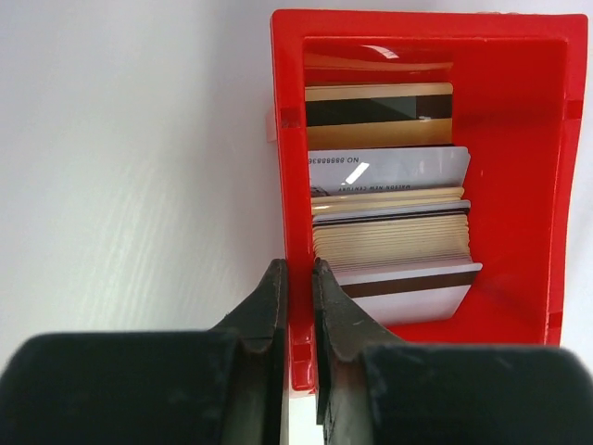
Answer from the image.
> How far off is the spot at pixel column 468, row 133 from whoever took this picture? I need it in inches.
about 7.0 in
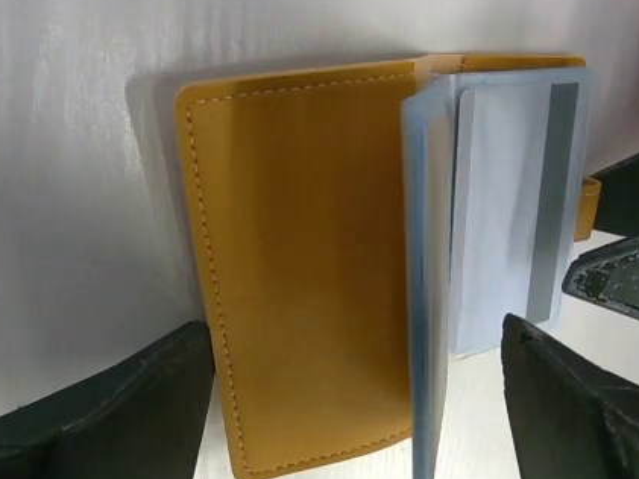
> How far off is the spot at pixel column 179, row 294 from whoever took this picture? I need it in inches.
about 5.7 in
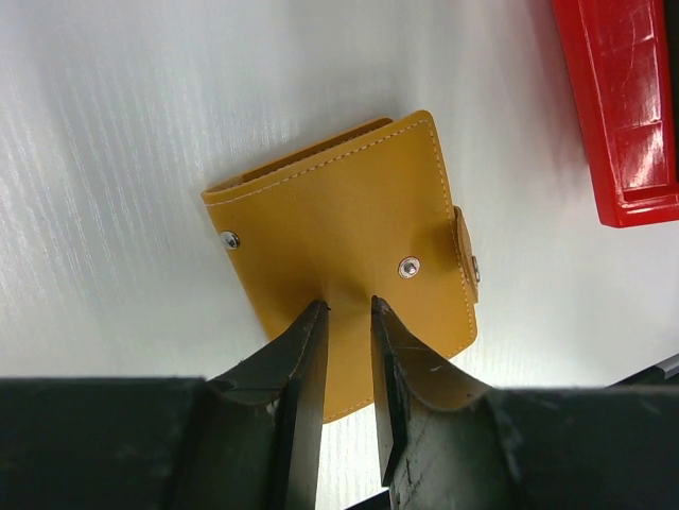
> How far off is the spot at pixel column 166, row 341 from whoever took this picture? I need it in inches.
about 5.6 in
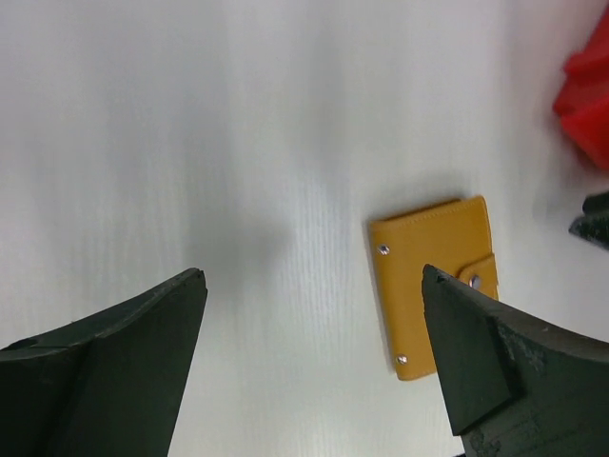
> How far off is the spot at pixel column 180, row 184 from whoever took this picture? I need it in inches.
about 7.3 in
